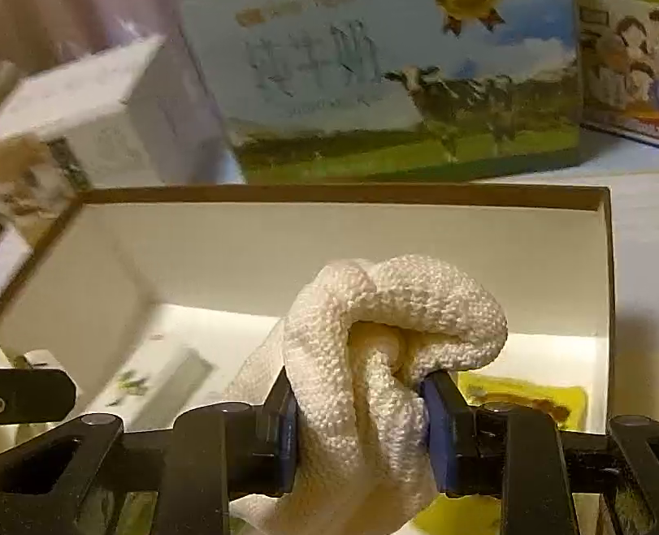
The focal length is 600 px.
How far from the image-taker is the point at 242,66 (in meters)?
0.42

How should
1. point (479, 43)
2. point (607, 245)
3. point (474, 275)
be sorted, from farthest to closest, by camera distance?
point (479, 43)
point (474, 275)
point (607, 245)

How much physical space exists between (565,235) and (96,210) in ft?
1.01

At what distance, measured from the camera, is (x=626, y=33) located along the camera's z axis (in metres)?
0.40

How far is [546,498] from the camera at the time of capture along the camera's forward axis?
69 mm

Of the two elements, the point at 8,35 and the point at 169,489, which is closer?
the point at 169,489

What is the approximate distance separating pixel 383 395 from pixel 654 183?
15.31 inches

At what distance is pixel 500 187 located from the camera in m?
0.29

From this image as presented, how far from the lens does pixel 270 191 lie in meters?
0.34

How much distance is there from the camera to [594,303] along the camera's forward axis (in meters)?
0.32

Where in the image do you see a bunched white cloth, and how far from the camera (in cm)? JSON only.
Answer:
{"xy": [388, 364], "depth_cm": 13.4}

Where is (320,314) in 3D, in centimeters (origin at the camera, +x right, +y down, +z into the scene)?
(-0.2, 1.0, 12.4)

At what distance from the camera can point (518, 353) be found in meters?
0.35

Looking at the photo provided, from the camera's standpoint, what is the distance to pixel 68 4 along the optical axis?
4.754 ft

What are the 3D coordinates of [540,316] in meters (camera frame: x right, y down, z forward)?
(0.124, 0.030, 0.343)

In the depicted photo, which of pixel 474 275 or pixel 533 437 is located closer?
pixel 533 437

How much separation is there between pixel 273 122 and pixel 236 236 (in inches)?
4.79

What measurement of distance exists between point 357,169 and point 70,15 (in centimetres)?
138.2
